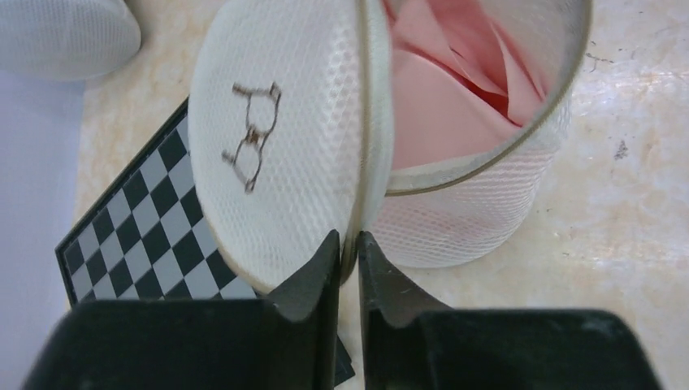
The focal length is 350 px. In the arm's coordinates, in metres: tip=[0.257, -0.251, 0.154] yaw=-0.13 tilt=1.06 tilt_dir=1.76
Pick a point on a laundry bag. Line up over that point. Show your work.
Laundry bag: pixel (379, 109)
Where the gripper would land: (387, 239)
Error right in the image ≈ 0.021 m (measured parallel to the ground, though from here the point appears left of the landing spot)
Error up in the image ≈ 0.049 m
Image right, in the arm's axes = (cos(yaw), sin(yaw)) = (cos(-0.13), sin(-0.13)) = (0.992, -0.130)
Image up, in the arm's axes = (-sin(yaw), cos(yaw)) = (0.130, 0.992)
Move = error right · image right + error up · image up = 0.021 · (0.992, -0.130) + 0.049 · (0.130, 0.992) = (0.027, 0.046) m
New position = tip + move = (0.257, -0.251) + (0.027, 0.046) = (0.284, -0.205) m
Length of the move = √(0.027² + 0.046²) = 0.053 m
Lined up before moving (within 0.02 m)? 0.053 ≥ 0.02, so no
